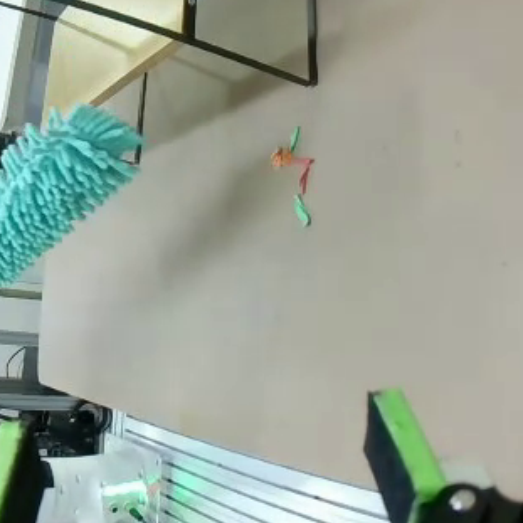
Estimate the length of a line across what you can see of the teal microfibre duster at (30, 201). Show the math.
Physical size ≈ 9.5 cm
Edge pixels: (1, 167), (61, 237)
Size in the image = sqrt((61 - 1)^2 + (237 - 167)^2) = 92 px
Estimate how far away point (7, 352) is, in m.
3.071
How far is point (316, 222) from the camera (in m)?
0.574
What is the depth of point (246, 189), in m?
0.680
